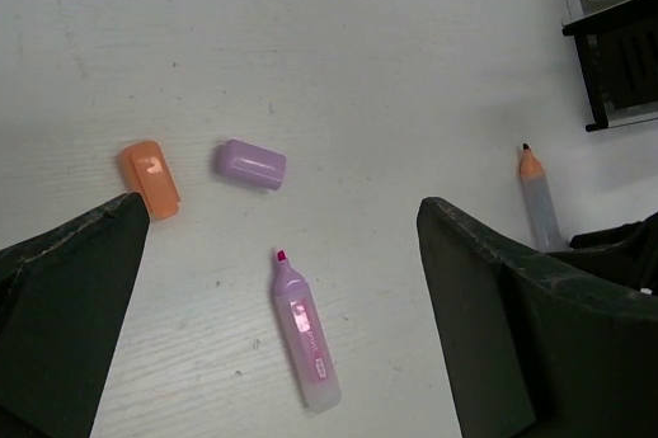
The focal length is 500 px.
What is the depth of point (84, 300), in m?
0.11
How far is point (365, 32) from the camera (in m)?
0.38
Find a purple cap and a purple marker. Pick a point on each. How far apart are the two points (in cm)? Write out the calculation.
Purple cap: at (244, 161), depth ~ 30.5 cm
Purple marker: at (297, 314), depth ~ 31.1 cm
Offset across the image ~ 10.1 cm
Depth offset = 31.1 - 30.5 = 0.6 cm
Distance = sqrt(offset across the image**2 + depth offset**2) = sqrt(10.1**2 + 0.6**2) = 10.1 cm
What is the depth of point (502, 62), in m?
0.45
